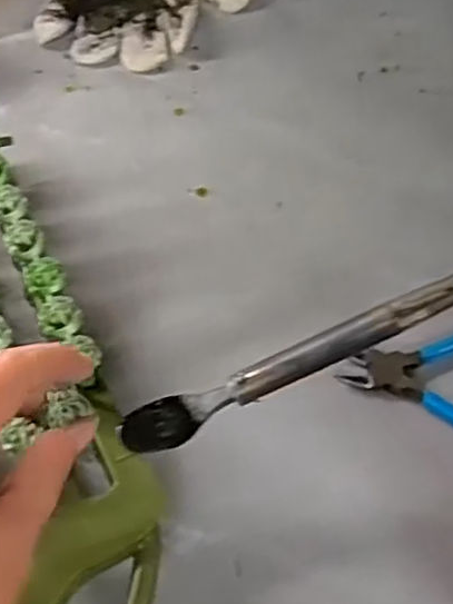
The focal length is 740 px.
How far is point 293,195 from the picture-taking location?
0.497 meters

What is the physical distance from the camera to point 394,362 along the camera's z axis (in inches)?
16.96

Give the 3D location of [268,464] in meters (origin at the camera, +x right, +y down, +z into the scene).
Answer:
(0.021, 0.084, 0.397)

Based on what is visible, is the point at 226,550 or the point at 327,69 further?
the point at 327,69

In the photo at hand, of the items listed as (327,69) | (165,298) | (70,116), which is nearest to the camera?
(165,298)

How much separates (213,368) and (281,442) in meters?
0.052

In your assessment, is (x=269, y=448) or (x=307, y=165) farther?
(x=307, y=165)

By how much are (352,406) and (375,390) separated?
16 millimetres

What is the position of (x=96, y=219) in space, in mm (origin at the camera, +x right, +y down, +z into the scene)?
(-85, -53, 476)

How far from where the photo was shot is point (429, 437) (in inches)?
16.42

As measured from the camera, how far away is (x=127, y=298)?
1.454 feet

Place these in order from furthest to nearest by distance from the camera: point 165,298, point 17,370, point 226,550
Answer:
point 165,298 → point 226,550 → point 17,370

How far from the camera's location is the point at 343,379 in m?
0.424

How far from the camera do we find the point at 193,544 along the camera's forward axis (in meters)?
0.377

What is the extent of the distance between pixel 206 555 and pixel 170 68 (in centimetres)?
34.6

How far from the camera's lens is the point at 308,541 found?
39.0cm

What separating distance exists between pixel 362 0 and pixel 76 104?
262mm

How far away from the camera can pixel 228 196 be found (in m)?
0.492

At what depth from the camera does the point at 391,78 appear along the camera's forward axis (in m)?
0.566

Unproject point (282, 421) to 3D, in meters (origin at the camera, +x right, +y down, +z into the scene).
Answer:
(0.029, 0.063, 0.405)

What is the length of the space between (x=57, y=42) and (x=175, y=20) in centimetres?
9.3

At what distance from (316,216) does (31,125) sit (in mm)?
207

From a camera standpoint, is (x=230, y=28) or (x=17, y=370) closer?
(x=17, y=370)
